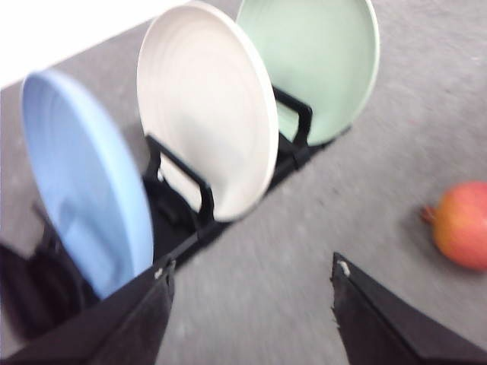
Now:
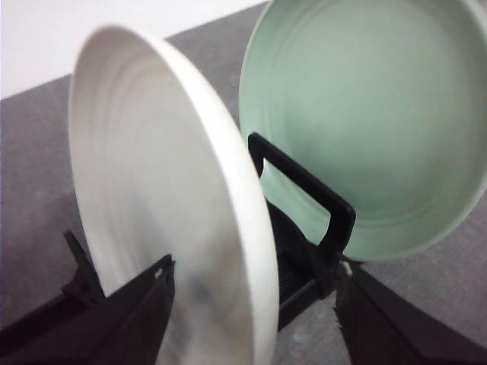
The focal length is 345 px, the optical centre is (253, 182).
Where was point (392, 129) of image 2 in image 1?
[329, 60]
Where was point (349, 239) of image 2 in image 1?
[310, 129]
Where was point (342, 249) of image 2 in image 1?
[306, 137]
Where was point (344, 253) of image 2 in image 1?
[307, 141]
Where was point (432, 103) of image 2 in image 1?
[348, 41]
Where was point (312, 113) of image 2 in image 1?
[282, 58]
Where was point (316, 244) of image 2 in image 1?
[292, 139]
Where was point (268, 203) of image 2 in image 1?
hidden
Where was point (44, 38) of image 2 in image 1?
[65, 22]
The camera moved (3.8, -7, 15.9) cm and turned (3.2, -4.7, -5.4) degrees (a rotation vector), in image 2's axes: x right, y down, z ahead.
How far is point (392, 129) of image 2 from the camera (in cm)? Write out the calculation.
Same point in image 1: (329, 60)
Lens distortion: small
With the camera's turn undone = (329, 60) rotated by (-3.2, 4.7, 5.4) degrees = (368, 88)
Disparity in y = 88 − 129 = -41 px
Pixels from centre = 88 − 182 = -94 px
Depth = (focal length × move down − pixels from centre × move ahead) ÷ disparity = (345 × (-7) − (-94) × 15.9) ÷ (-41) = (-2415 − (-1494.6)) ÷ (-41) = -920.4 ÷ (-41) = 22.4 cm
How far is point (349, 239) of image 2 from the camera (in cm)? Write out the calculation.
Same point in image 1: (310, 129)
Lens distortion: small
With the camera's turn undone = (310, 129) rotated by (-3.2, 4.7, 5.4) degrees = (343, 155)
Disparity in y = 155 − 239 = -84 px
Pixels from centre = 155 − 182 = -27 px
Depth = (focal length × move down − pixels from centre × move ahead) ÷ disparity = (345 × (-7) − (-27) × 15.9) ÷ (-84) = (-2415 − (-429.3)) ÷ (-84) = -1985.7 ÷ (-84) = 23.6 cm
